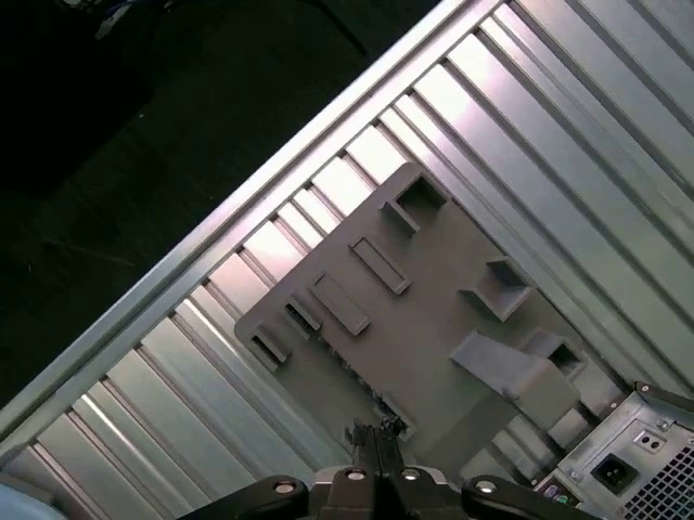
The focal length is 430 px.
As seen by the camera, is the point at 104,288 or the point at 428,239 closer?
the point at 428,239

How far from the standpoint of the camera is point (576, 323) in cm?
36.4

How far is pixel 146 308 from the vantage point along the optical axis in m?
0.364

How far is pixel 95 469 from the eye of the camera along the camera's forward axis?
35.6 cm

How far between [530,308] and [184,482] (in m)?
0.325

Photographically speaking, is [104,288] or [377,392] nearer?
[377,392]

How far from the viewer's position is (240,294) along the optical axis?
0.362 m

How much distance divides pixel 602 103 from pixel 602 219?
100 millimetres

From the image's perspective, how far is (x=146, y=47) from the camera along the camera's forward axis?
1147mm

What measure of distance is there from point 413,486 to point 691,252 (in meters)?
0.387

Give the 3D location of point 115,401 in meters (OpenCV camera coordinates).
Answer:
(-0.195, 0.115, 0.359)

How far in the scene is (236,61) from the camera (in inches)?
45.68

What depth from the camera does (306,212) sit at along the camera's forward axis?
0.363 meters

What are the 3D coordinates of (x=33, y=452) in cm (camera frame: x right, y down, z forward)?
(-26.3, 15.7, 35.5)

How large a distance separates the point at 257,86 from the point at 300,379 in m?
1.009

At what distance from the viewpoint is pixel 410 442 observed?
355 millimetres

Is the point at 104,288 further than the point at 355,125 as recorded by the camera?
Yes

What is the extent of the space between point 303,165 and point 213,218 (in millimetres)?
88

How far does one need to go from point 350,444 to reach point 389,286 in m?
0.134

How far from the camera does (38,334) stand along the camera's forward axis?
113.9 cm

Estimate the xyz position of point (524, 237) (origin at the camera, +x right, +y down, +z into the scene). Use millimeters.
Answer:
(151, -23, 364)
